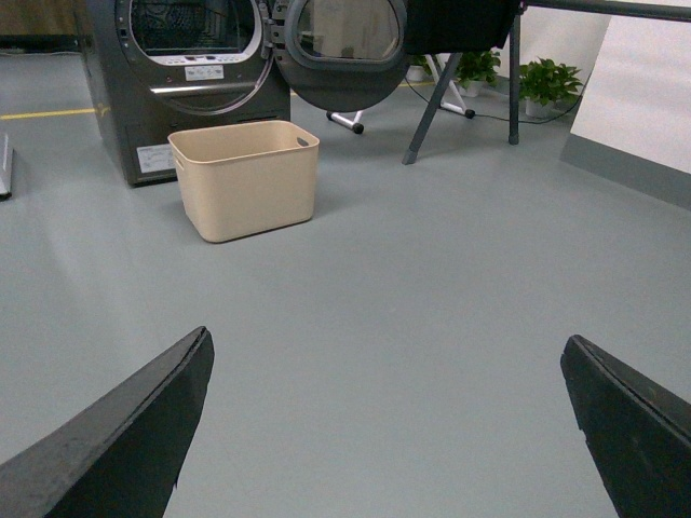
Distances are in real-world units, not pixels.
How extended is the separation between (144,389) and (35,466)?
1.9cm

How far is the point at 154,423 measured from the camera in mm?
75

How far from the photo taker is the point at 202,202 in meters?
1.110

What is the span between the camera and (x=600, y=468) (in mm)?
88

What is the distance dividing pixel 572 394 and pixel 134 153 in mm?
1465

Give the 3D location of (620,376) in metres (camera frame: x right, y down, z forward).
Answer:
(0.054, 0.022, 0.083)

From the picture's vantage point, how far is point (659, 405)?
0.244 feet

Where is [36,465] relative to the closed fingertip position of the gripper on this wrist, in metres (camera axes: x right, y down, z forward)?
(-0.054, 0.010, -0.042)

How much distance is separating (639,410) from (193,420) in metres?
0.086

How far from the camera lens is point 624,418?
8.1 cm

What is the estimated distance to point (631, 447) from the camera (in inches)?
3.12

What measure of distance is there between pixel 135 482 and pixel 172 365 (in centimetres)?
2.1

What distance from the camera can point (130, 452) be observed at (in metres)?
0.069

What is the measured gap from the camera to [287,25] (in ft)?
4.318

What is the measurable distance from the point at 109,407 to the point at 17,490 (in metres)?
0.017

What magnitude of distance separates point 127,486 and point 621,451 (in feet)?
0.290

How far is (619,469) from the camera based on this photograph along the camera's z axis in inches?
3.17

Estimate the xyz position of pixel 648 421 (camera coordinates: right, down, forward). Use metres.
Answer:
(0.053, 0.027, 0.075)

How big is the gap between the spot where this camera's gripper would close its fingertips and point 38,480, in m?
0.069

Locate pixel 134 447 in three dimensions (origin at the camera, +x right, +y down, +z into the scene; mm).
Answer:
(-34, 30, 70)
